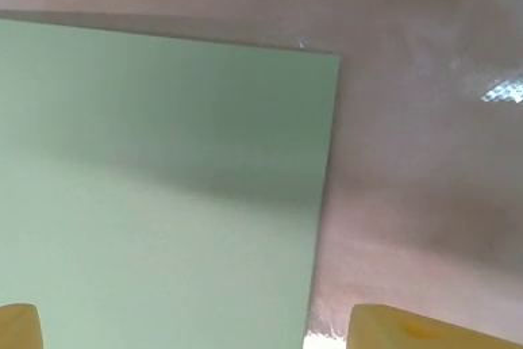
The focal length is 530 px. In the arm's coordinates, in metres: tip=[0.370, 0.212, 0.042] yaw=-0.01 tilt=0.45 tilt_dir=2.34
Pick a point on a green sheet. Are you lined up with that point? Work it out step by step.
Green sheet: pixel (142, 173)
Going straight down, the gripper lands at: (236, 267)
Offset right in the picture ~ -0.022 m
Offset up in the picture ~ 0.021 m
Picture right, in the arm's axes = (cos(yaw), sin(yaw)) = (cos(-0.01), sin(-0.01)) = (1.000, -0.010)
Picture up, in the arm's axes = (-sin(yaw), cos(yaw)) = (0.010, 1.000)
Move = offset right * picture right + offset up * picture up = -0.022 * (1.000, -0.010) + 0.021 * (0.010, 1.000) = (-0.022, 0.021) m
Goal = tip + move = (0.370, 0.212) + (-0.022, 0.021) = (0.348, 0.233) m
Length of the move = sqrt((-0.022)**2 + 0.021**2) = 0.030 m
Lined up (within 0.02 m)? 0.030 >= 0.02, so no
